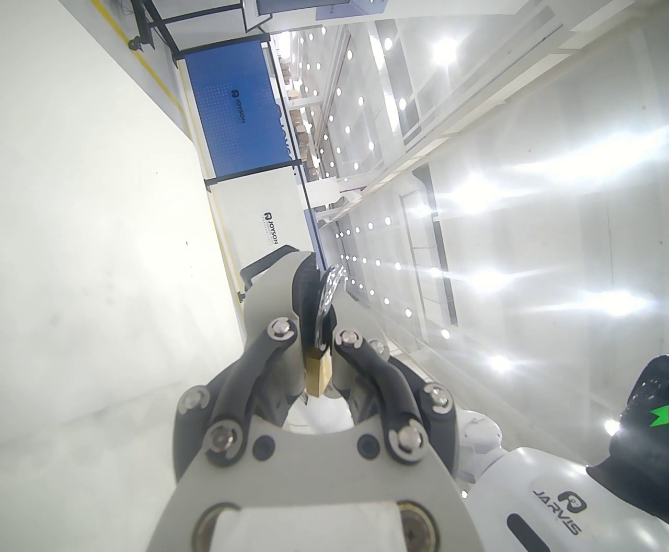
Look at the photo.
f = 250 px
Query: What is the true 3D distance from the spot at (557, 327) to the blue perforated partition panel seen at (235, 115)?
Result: 507.5 cm
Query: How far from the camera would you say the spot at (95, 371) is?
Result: 20.8 cm
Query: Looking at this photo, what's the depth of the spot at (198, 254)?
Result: 52.6 cm
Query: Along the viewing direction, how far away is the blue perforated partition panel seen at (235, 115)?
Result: 283.3 cm
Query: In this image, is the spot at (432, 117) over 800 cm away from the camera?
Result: no
